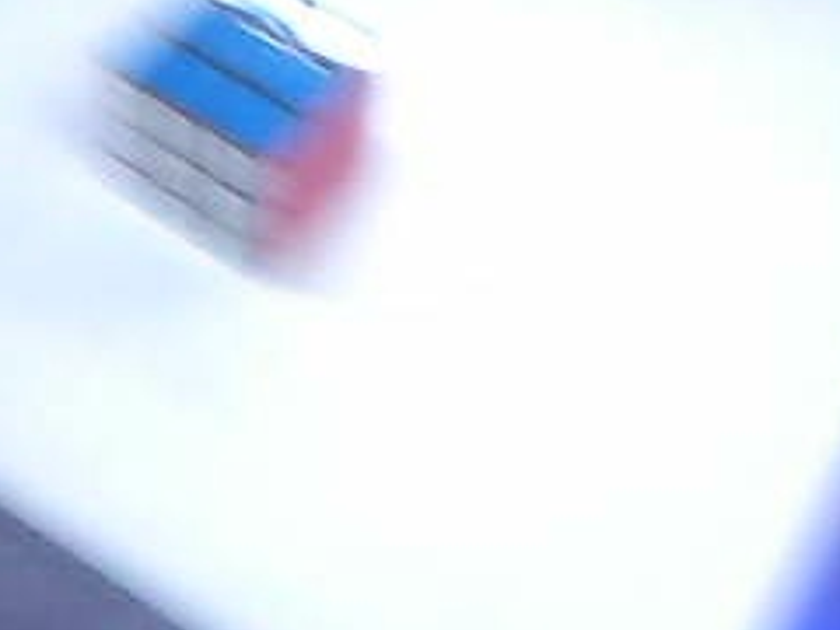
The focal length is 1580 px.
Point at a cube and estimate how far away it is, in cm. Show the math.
Pixel: (236, 99)
Edges: (136, 37), (352, 181)
Size in pixels = √((352 - 136)² + (181 - 37)²) = 260 px
True size ≈ 7.7 cm
Distance from the camera = focal length × true size / size in pixels = 1580 × 7.7 / 260 = 46.8 cm
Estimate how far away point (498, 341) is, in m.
0.457
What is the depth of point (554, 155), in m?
0.503
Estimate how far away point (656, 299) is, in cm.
47.1
